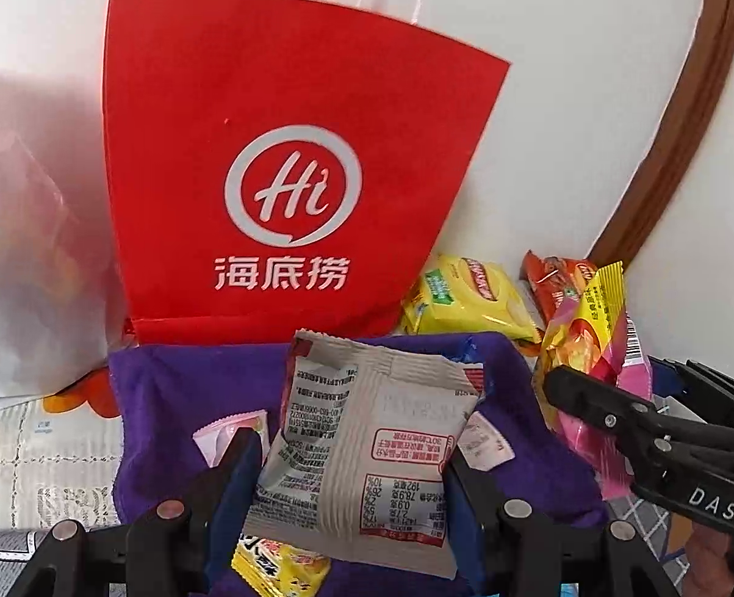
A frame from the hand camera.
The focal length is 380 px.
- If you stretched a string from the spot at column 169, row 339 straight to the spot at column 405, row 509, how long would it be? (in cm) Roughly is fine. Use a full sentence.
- A straight line from the spot at column 169, row 339 to the spot at column 405, row 509 would be 24 centimetres long.
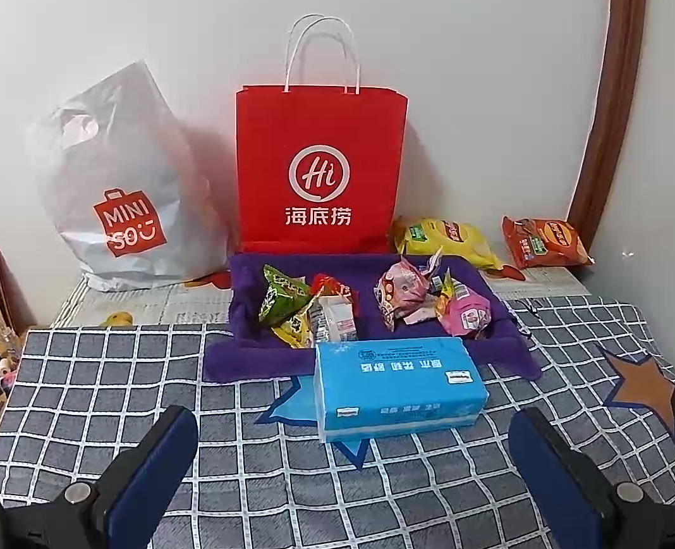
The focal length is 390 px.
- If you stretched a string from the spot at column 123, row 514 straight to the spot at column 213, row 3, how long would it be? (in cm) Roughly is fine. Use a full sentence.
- A straight line from the spot at column 123, row 514 to the spot at column 213, row 3 would be 63 centimetres long.
